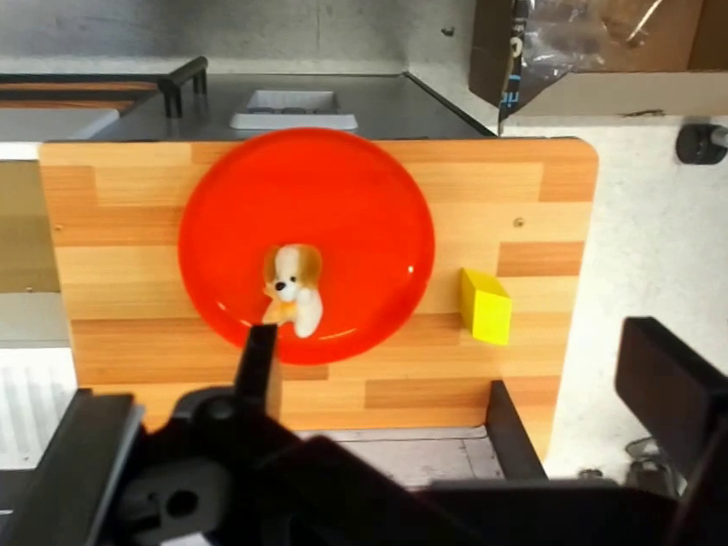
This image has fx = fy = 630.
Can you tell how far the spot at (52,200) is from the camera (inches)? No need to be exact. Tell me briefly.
The camera sees the spot at (52,200) at a depth of 17 inches.
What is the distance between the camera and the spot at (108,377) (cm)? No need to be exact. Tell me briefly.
In this image, the depth of the spot at (108,377) is roughly 49 centimeters.
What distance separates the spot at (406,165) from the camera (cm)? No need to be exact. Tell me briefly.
Looking through the camera, the spot at (406,165) is about 45 centimeters away.
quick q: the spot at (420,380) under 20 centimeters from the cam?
no
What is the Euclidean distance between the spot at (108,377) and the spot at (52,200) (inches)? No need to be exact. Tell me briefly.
distance from the spot at (108,377) to the spot at (52,200) is roughly 6 inches
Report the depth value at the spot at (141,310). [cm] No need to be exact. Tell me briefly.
Looking through the camera, the spot at (141,310) is about 47 centimeters away.
